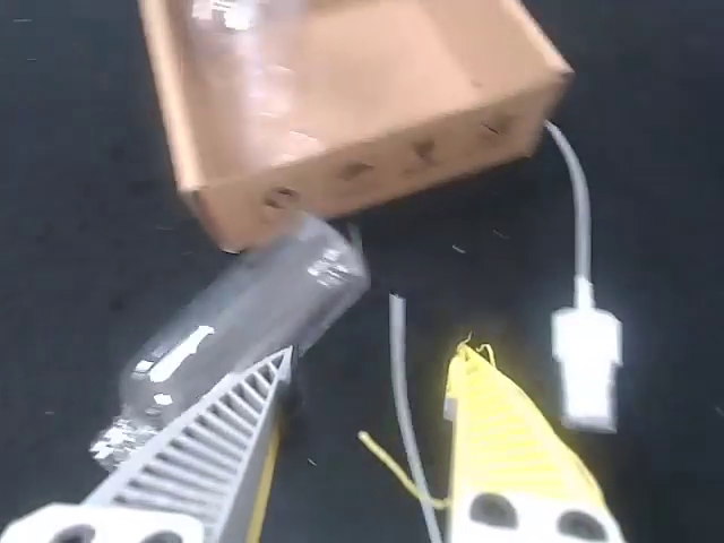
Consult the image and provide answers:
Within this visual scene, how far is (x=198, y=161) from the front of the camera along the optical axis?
0.659 feet

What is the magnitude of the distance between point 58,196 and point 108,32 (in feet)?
0.40

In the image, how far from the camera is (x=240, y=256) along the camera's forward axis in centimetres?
24.2

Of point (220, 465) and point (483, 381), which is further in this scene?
point (483, 381)

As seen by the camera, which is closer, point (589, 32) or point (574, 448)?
point (574, 448)

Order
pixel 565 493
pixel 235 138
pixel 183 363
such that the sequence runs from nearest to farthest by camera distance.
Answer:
pixel 565 493 < pixel 183 363 < pixel 235 138

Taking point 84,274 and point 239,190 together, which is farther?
point 84,274

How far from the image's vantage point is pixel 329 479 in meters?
0.20

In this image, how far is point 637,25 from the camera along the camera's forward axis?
0.919ft

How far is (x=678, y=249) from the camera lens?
22.1cm

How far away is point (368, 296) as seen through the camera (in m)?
0.23

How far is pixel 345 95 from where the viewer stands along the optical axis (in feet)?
0.92

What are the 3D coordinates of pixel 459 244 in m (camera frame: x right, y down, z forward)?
(0.050, -0.009, 0.232)

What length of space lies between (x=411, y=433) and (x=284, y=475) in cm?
5.1

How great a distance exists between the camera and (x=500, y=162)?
0.815ft

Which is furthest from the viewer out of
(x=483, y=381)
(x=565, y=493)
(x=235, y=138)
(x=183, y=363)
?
(x=235, y=138)

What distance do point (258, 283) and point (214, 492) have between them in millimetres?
124

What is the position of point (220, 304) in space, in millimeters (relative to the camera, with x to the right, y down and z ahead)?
(-52, 16, 204)

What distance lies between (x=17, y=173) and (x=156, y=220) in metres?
0.09

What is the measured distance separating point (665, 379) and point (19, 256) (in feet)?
0.96

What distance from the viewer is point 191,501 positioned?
7.9 centimetres

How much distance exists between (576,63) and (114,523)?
0.947 ft

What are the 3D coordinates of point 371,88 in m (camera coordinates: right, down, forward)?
(0.012, -0.096, 0.281)
